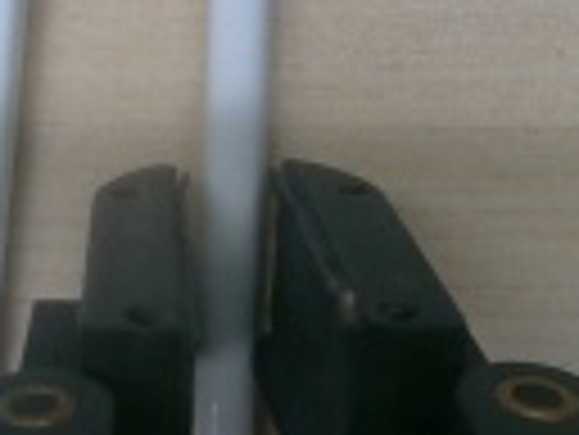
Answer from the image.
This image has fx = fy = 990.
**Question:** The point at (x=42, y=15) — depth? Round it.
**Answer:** 0.11 meters.

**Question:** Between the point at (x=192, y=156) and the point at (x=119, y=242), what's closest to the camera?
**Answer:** The point at (x=119, y=242).

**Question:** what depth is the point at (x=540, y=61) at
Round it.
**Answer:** 0.11 meters.

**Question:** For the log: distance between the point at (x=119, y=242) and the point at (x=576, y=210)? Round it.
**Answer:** 0.05 meters.

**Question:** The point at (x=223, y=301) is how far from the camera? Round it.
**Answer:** 0.09 meters.

